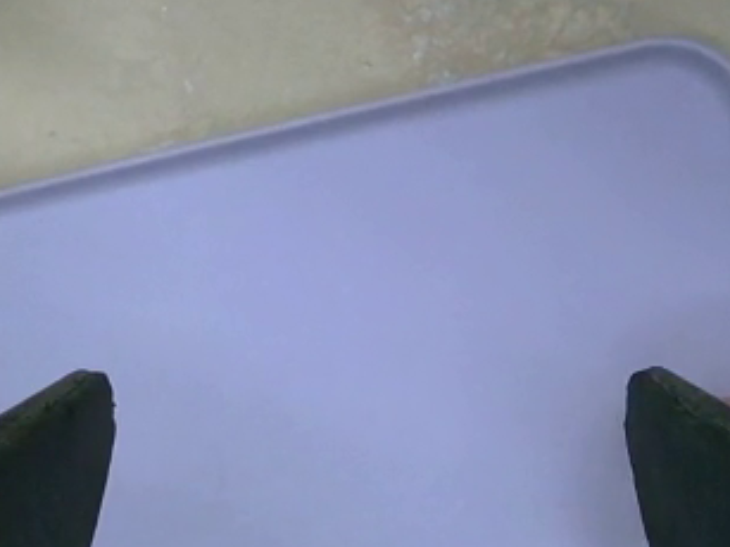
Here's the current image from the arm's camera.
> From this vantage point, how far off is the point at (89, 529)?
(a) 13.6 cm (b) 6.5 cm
(a) 13.6 cm
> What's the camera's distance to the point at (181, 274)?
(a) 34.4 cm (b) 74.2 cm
(a) 34.4 cm
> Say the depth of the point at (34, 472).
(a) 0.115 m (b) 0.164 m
(a) 0.115 m
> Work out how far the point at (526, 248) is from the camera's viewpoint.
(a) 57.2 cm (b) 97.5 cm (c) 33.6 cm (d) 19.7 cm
(c) 33.6 cm
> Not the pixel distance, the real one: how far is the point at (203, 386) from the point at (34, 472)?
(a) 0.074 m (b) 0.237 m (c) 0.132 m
(b) 0.237 m
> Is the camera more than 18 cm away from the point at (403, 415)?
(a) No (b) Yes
(b) Yes
